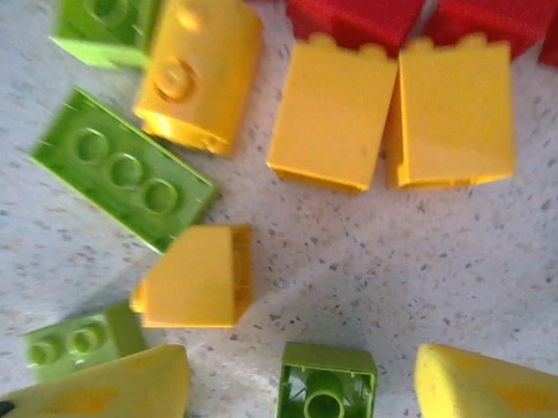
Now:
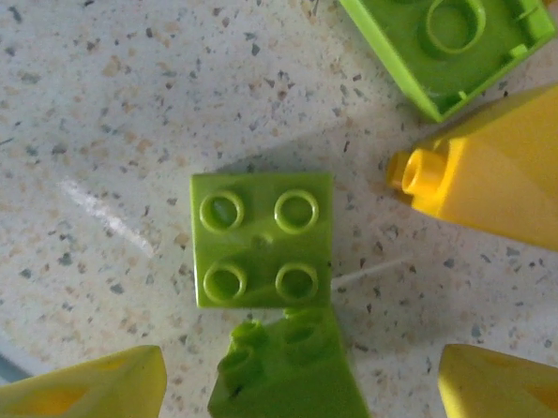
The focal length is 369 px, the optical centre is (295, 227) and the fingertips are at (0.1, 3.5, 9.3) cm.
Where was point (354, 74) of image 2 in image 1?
[129, 234]
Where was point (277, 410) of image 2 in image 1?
out of view
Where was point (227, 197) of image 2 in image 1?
[39, 344]
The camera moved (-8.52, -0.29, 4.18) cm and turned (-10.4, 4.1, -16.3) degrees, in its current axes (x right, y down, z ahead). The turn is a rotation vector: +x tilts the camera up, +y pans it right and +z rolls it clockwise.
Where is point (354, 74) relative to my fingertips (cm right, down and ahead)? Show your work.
Same point in image 1: (129, 234)
Lens distortion: small
Without the rotation = (129, 234) rotated by (10.4, -4.1, 16.3) degrees = (107, 112)
Parallax in x = 107 - 354 = -247 px
Pixels from centre = 107 - 295 = -188 px
Depth = (focal length * move right - pixels from centre * move ahead) / parallax = (369 * (-8.52) - (-188) * 4.18) / (-247) = (-3143.88 - (-785.84)) / (-247) = -2358.04 / (-247) = 9.5 cm
Right of the camera = (x - centre x) * depth / focal length = (354 - 295) * 9.5 / 369 = 1.5 cm
Down from the camera = (y - centre y) * depth / focal length = (74 - 227) * 9.5 / 369 = -3.9 cm
From the fingertips = (right, down, depth) - fingertips = (1.5, -3.9, 9.5) - (0.1, 3.5, 9.3) = (1.4, -7.4, 0.2) cm
Between the fingers? no
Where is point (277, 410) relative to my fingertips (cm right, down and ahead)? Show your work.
Same point in image 1: out of view, so can't triangulate
Depth by eye ≈ 7.8 cm
Right of the camera = (x - centre x) * depth / focal length = (277 - 295) * 7.8 / 369 = -0.4 cm
Down from the camera = (y - centre y) * depth / focal length = (410 - 227) * 7.8 / 369 = 3.9 cm
From the fingertips = (right, down, depth) - fingertips = (-0.4, 3.9, 7.8) - (0.1, 3.5, 9.3) = (-0.5, 0.4, -1.5) cm
Between the fingers? yes
